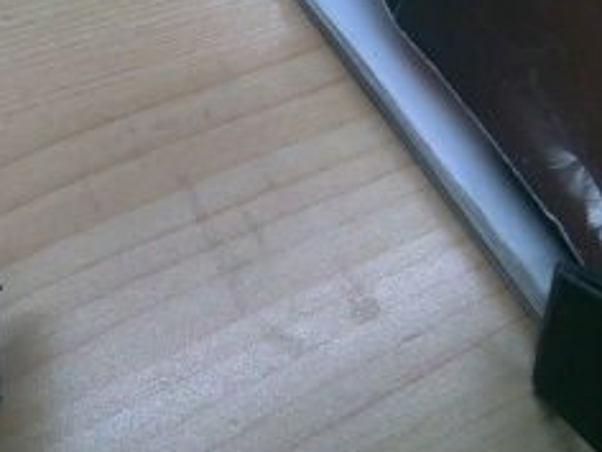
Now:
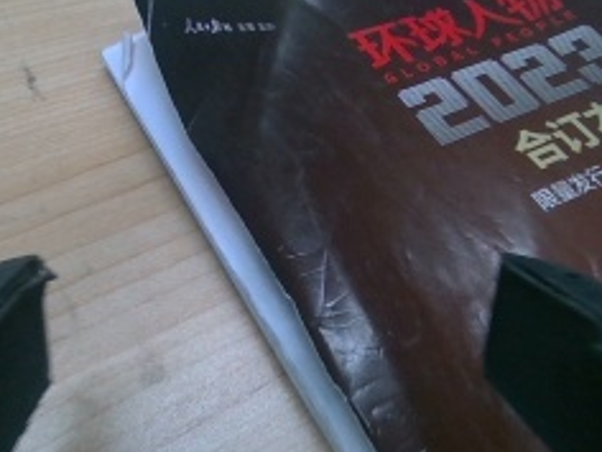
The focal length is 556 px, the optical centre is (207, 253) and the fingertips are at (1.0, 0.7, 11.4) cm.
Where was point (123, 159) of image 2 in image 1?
[297, 57]
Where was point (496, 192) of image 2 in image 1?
out of view
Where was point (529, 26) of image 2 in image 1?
out of view
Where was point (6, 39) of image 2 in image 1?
out of view
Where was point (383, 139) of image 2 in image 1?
out of view
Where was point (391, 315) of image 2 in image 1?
out of view
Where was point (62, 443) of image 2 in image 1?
[261, 388]
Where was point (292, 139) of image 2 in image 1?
[514, 34]
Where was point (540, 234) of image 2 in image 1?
out of view
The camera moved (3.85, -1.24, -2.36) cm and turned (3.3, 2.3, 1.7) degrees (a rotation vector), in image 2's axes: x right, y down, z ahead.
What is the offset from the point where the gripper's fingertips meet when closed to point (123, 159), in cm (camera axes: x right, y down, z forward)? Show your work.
Same point in image 1: (297, 57)
Lens distortion: small
Without the rotation = (297, 57) rotated by (-3.3, -2.3, -1.7) degrees = (268, 91)
Shift in x = 268 - 123 = 145 px
Pixels from centre = 268 - 207 = 61 px
Depth = (focal length * move right - pixels from centre * move ahead) / shift = (556 * 3.85 - 61 * (-2.36)) / 145 = (2140.6 - (-143.96)) / 145 = 2284.56 / 145 = 15.8 cm
Right of the camera = (x - centre x) * depth / focal length = (123 - 207) * 15.8 / 556 = -2.4 cm
Down from the camera = (y - centre y) * depth / focal length = (159 - 253) * 15.8 / 556 = -2.7 cm
From the fingertips = (right, down, depth) - fingertips = (-2.4, -2.7, 15.8) - (1.0, 0.7, 11.4) = (-3.4, -3.4, 4.4) cm
Would closing now pinch that exact spot? no
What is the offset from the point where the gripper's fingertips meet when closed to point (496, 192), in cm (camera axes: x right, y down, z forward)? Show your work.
Same point in image 1: out of view, so can't triangulate
Depth by eye ≈ 14.6 cm
Right of the camera = (x - centre x) * depth / focal length = (496 - 207) * 14.6 / 556 = 7.6 cm
Down from the camera = (y - centre y) * depth / focal length = (192 - 253) * 14.6 / 556 = -1.6 cm
From the fingertips = (right, down, depth) - fingertips = (7.6, -1.6, 14.6) - (1.0, 0.7, 11.4) = (6.6, -2.3, 3.2) cm
Would closing now pinch that exact spot? no
